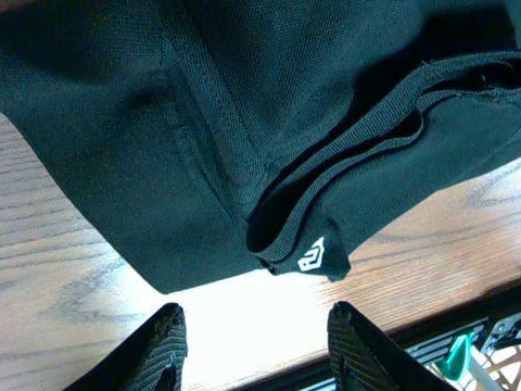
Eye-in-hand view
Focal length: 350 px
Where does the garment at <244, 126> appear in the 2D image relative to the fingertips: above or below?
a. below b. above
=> b. above
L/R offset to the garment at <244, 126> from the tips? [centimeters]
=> left 0.4 centimetres
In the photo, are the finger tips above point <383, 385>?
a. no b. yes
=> b. yes
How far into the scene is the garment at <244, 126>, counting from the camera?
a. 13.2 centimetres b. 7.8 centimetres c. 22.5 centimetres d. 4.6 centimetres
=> a. 13.2 centimetres
